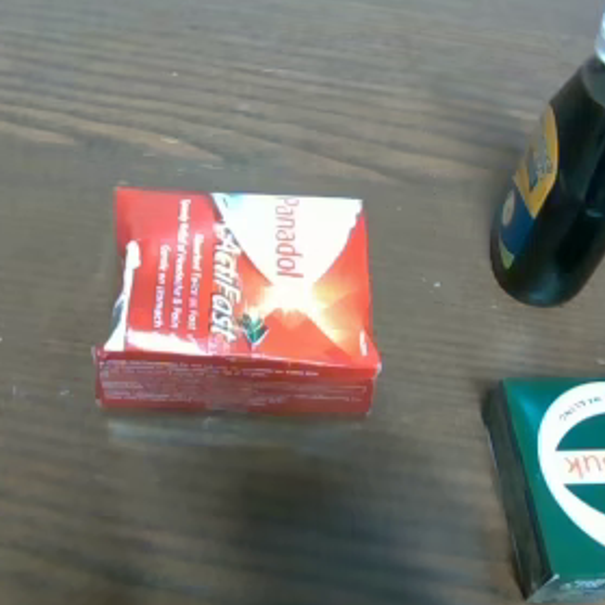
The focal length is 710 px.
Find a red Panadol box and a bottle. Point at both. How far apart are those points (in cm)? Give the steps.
Red Panadol box: pixel (241, 337), depth ≈ 20.9 cm
Bottle: pixel (582, 176), depth ≈ 22.1 cm
Offset across the image ≈ 11.8 cm
Depth offset = 22.1 - 20.9 = 1.2 cm
Total distance = √(offset across the image² + depth offset²) = √(11.8² + 1.2²) = 11.9 cm
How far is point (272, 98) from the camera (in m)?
0.326
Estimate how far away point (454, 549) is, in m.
0.210
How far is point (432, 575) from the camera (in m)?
0.205
